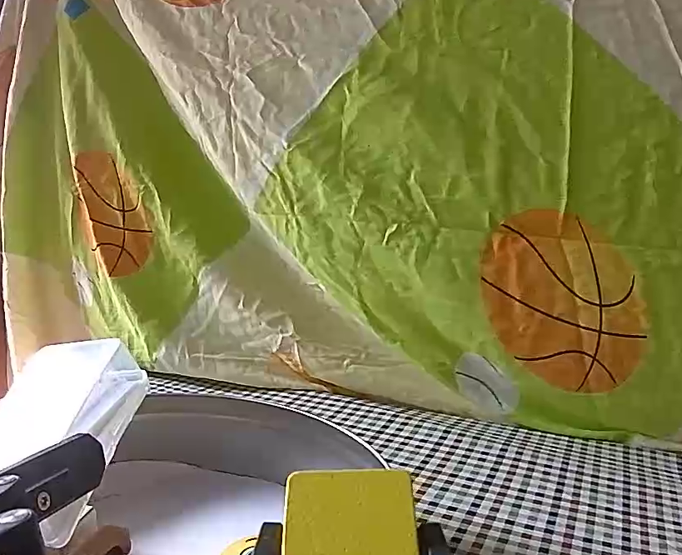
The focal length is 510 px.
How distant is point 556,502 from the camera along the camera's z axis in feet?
1.053

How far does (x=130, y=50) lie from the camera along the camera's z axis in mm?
579

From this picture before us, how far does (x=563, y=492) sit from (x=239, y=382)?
0.366 metres

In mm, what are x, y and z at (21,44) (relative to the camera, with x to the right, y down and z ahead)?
(-469, -389, 612)

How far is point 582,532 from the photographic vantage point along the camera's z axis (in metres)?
0.280

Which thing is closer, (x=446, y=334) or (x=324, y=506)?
(x=324, y=506)

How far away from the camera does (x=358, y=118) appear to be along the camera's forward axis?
466 mm

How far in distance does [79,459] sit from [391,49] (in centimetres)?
43.2

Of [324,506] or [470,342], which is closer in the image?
[324,506]

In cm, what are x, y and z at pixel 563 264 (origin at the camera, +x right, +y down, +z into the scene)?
(18.8, -1.8, 41.1)

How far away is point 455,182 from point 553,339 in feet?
0.526

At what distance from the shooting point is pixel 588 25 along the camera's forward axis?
0.381 m

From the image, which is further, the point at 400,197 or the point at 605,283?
the point at 400,197

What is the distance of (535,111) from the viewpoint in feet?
1.335

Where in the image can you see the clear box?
[67, 399]

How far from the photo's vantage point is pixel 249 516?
0.946 feet

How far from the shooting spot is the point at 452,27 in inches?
16.79

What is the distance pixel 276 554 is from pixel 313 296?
43.1 cm

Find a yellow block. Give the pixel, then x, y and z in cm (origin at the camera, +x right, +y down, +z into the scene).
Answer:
[350, 541], at (0.2, 5.4, 9.6)
